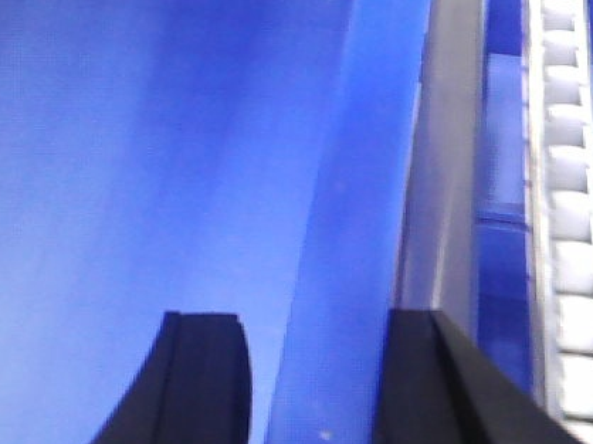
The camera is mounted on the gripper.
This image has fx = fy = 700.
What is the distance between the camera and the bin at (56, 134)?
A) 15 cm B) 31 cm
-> B
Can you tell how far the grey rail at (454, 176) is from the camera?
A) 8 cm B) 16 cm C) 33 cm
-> C
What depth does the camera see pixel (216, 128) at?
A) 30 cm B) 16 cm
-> A
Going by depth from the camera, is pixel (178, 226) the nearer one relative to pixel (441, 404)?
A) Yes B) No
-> B
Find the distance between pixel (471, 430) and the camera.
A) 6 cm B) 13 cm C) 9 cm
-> C
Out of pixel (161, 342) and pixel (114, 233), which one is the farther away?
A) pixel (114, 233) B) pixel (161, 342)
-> A
